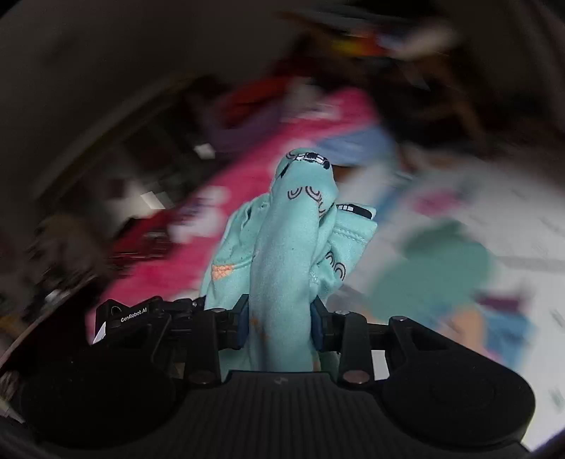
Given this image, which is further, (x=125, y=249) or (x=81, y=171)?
(x=81, y=171)

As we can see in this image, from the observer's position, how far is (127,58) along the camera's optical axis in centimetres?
201.9

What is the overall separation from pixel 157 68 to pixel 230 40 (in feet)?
3.623

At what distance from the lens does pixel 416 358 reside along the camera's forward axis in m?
0.061

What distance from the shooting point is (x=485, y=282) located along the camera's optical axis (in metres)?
0.434

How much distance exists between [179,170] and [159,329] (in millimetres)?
3285

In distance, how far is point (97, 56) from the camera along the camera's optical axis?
1708mm

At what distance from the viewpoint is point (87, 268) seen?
218.4 cm

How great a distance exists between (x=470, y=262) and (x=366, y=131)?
2.208 feet

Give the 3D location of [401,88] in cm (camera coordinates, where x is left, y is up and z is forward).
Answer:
(-46.2, 55.8, 78.1)

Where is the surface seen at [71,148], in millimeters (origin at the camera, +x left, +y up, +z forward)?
(2744, 1190, 2505)

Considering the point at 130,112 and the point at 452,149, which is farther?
the point at 130,112

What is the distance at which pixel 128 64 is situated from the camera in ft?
6.964

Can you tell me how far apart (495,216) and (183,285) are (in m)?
0.868

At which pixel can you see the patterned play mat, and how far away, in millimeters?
[459,254], 551 millimeters

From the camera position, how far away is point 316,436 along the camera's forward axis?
41mm

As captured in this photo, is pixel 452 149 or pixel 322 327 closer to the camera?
pixel 322 327

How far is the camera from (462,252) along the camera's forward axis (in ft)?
1.798
